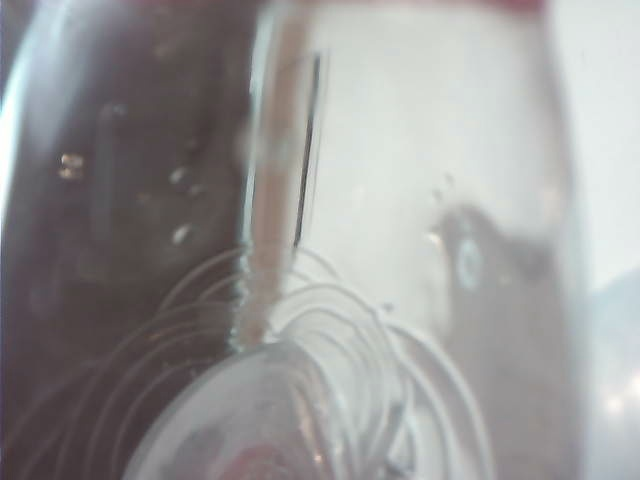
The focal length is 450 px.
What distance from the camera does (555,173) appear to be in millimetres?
176

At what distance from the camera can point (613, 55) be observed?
0.516 ft

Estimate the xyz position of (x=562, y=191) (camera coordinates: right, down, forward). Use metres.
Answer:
(0.089, -0.019, 0.173)

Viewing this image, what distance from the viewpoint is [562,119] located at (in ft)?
0.574

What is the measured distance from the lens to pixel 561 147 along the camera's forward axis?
0.574 ft

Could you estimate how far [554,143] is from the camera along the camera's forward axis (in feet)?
0.583

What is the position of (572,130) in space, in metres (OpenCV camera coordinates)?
(0.091, -0.042, 0.171)

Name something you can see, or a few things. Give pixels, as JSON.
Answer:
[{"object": "bottle", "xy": [401, 200]}]

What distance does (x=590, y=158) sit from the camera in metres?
0.164

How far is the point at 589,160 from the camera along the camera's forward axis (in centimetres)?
16.5

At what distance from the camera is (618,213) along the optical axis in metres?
0.155
